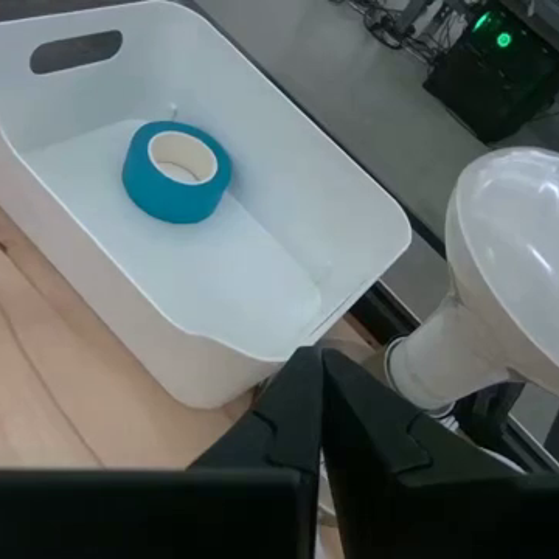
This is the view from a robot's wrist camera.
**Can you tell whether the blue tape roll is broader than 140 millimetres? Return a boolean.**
False

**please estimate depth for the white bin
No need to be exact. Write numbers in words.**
Two hundred ninety-two millimetres

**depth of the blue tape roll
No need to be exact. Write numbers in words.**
Two hundred eighty-seven millimetres

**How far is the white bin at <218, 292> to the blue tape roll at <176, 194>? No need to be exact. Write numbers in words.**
Sixty millimetres

